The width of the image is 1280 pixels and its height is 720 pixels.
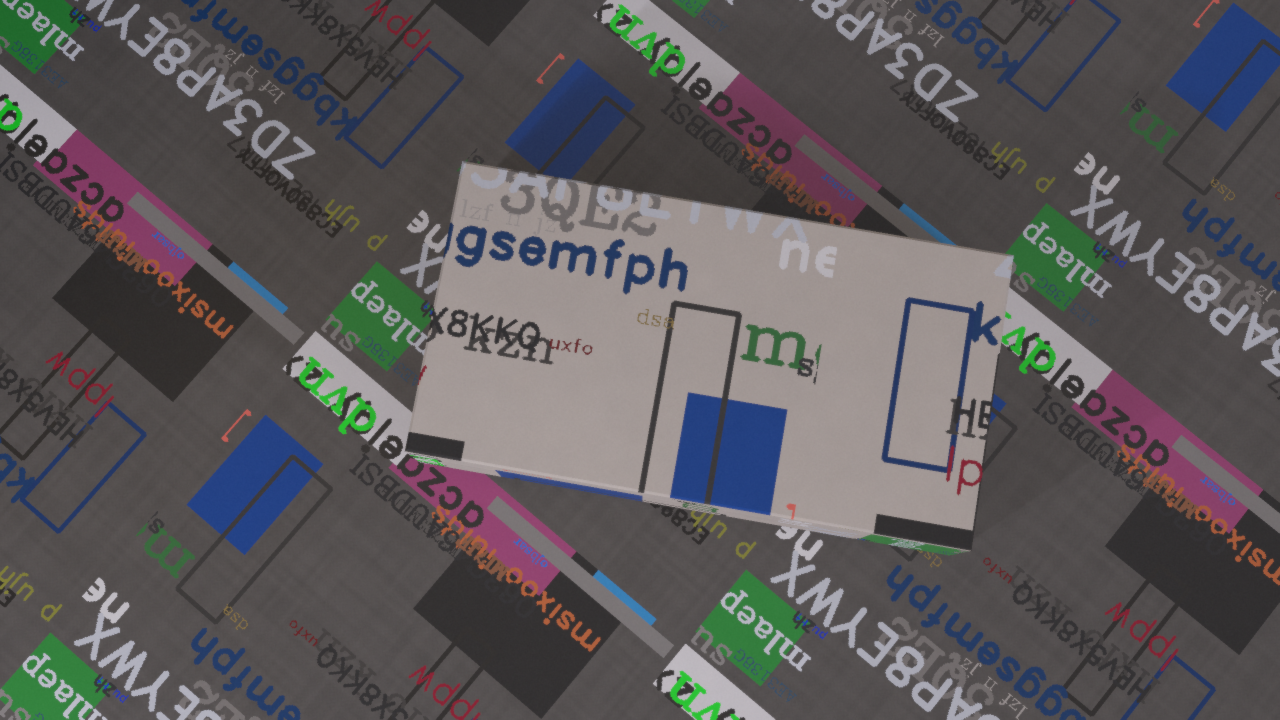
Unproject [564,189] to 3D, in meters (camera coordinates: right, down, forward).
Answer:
(-0.023, -0.053, 0.508)

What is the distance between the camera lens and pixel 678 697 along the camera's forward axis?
52.0cm

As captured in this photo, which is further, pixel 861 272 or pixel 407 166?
pixel 407 166

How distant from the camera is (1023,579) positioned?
0.526 metres

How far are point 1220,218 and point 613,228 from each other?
0.669ft

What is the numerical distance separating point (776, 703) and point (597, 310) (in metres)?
0.137

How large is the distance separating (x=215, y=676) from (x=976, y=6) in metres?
0.333

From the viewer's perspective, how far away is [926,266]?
0.504 metres

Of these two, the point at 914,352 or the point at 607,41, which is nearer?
the point at 914,352

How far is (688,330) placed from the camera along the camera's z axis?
50.1cm

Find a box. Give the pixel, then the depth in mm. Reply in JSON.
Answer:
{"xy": [712, 359], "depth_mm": 499}

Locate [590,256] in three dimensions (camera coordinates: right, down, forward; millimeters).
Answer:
(-15, -32, 504)

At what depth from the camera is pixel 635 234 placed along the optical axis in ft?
1.658

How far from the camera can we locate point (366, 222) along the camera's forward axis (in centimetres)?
54.4

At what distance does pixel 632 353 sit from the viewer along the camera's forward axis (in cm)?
50.0

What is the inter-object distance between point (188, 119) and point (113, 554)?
0.477 ft

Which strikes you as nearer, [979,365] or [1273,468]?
[979,365]

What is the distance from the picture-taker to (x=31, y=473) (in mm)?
531
